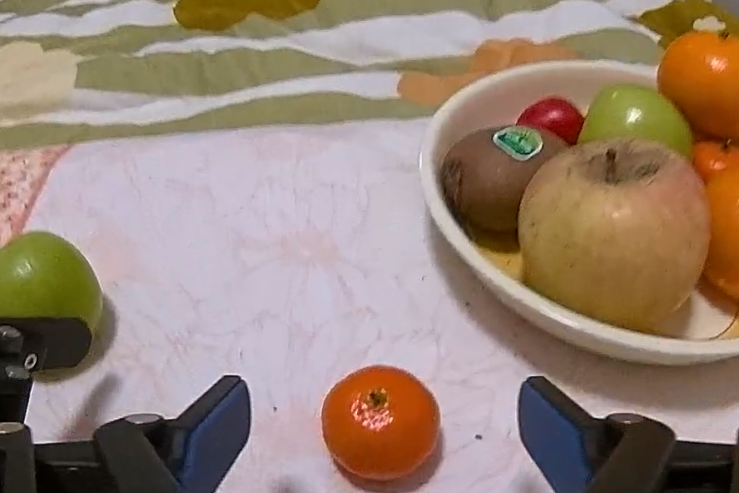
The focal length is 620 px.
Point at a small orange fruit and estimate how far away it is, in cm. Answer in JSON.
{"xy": [381, 418], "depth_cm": 18.1}
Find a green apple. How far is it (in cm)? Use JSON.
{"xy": [622, 110], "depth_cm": 25.7}
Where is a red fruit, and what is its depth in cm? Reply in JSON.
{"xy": [553, 113], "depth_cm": 29.6}
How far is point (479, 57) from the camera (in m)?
0.750
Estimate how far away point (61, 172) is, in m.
0.323
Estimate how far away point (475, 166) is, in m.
0.249
